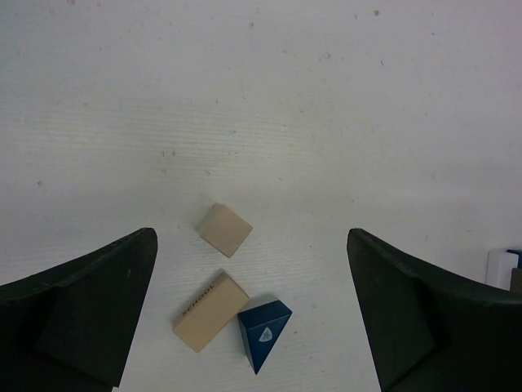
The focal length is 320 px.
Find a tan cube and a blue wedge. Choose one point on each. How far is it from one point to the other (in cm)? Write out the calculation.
Tan cube: pixel (224, 229), depth ≈ 23.8 cm
Blue wedge: pixel (263, 331), depth ≈ 25.2 cm
Offset across the image ≈ 8.7 cm
Depth offset = 25.2 − 23.8 = 1.4 cm
Distance = √(offset across the image² + depth offset²) = √(8.7² + 1.4²) = 8.8 cm
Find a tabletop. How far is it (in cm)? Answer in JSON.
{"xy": [342, 107], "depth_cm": 29.8}
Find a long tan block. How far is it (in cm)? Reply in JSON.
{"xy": [210, 312], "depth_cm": 25.3}
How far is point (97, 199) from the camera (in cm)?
23.5
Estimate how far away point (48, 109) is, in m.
0.222
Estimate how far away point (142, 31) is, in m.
0.239
